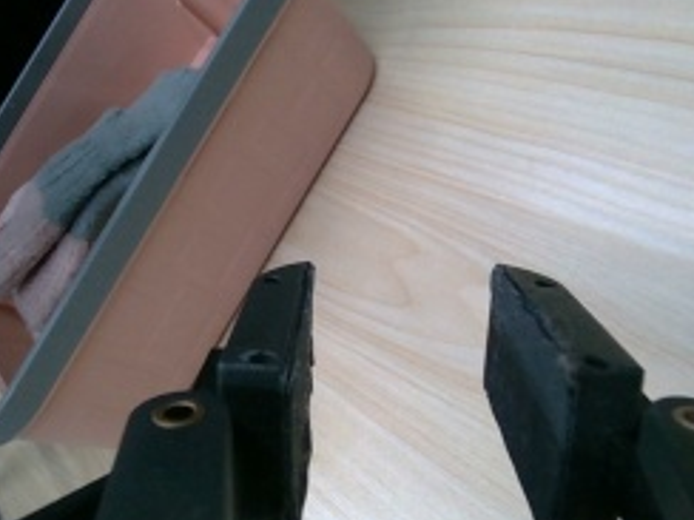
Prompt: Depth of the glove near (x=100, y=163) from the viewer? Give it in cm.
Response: 28.5

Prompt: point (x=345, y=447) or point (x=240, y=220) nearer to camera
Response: point (x=345, y=447)

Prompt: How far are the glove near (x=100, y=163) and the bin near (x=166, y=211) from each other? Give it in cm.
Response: 5.4

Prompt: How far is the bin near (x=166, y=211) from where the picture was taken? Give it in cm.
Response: 25.7

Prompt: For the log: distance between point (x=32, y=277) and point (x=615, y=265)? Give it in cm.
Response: 25.9

